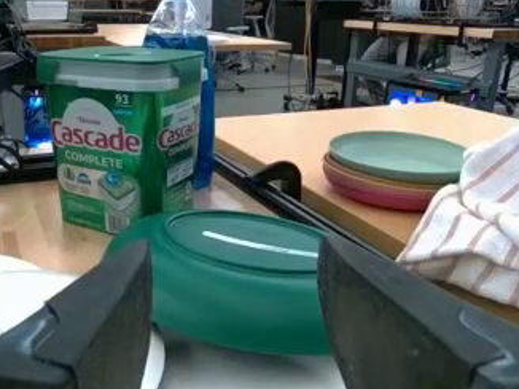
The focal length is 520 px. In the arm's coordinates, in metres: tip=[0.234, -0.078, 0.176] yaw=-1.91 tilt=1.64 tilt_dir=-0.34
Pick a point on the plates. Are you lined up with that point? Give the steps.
Plates: pixel (231, 273)
Going straight down, the gripper lands: below the image
Error right in the image ~ 0.024 m
Error up in the image ~ 0.232 m
Image right, in the arm's axes = (cos(yaw), sin(yaw)) = (cos(-1.91), sin(-1.91)) = (-0.333, -0.943)
Image up, in the arm's axes = (-sin(yaw), cos(yaw)) = (0.943, -0.333)
Move = error right * image right + error up * image up = 0.024 * (-0.333, -0.943) + 0.232 * (0.943, -0.333) = (0.211, -0.100) m
New position = tip + move = (0.234, -0.078) + (0.211, -0.100) = (0.445, -0.178) m
Distance to move = sqrt(0.211**2 + (-0.100)**2) = 0.233 m
Lined up (within 0.02 m)? 0.233 >= 0.02, so no
